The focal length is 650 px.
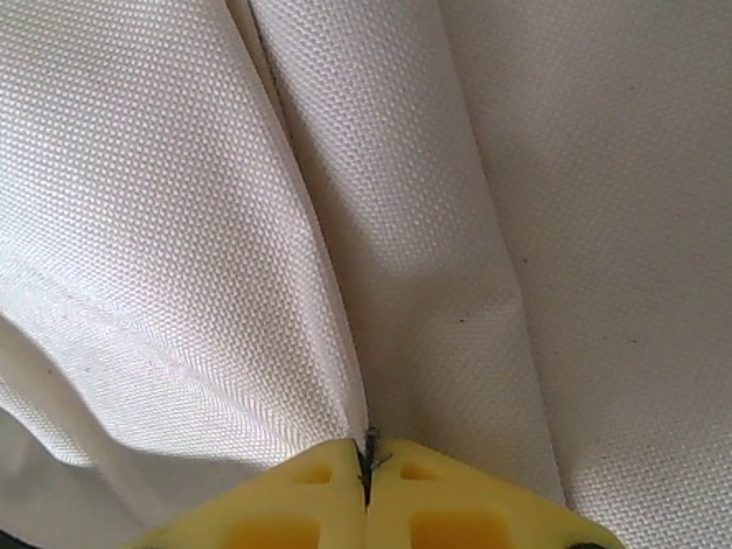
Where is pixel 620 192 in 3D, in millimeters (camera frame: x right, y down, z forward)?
(42, -14, 106)

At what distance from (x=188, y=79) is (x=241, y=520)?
0.062m

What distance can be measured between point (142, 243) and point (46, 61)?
1.29 inches

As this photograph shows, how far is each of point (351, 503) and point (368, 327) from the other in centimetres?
3.4

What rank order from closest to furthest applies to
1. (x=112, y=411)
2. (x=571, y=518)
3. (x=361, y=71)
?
(x=571, y=518) < (x=361, y=71) < (x=112, y=411)

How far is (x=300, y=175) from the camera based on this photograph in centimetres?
9.7

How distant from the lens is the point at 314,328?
9.9cm

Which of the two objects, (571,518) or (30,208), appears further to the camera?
(30,208)

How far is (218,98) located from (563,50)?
5.6 cm

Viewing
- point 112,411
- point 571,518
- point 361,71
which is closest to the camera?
point 571,518

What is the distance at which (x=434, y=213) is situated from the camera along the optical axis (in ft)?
0.315

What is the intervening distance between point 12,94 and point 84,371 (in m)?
0.061

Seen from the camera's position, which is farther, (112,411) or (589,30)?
(112,411)

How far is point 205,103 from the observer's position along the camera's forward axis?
0.311 ft

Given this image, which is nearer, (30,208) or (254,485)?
(254,485)

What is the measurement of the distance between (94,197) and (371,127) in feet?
0.148

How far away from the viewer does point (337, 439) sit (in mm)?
91

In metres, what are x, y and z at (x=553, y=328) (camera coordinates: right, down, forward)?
(0.032, 0.009, 0.111)

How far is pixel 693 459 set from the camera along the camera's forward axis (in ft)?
0.349

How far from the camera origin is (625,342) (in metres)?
0.110

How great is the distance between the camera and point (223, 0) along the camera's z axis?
0.304ft

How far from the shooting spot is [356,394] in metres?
0.099

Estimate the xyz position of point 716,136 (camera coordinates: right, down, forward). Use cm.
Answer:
(5.6, -2.2, 10.2)
